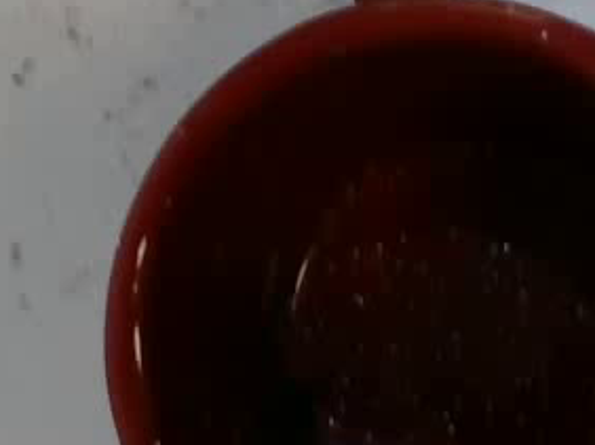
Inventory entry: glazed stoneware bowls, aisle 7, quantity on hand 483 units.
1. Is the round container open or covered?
Open at the top
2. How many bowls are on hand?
483 units
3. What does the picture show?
A dim, blurry close-up looking down into a round, glossy dark red container on a pale speckled surface.
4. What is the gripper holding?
No gripper or grip is visible
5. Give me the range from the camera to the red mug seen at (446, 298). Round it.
10in
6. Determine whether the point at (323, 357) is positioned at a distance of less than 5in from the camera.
nope
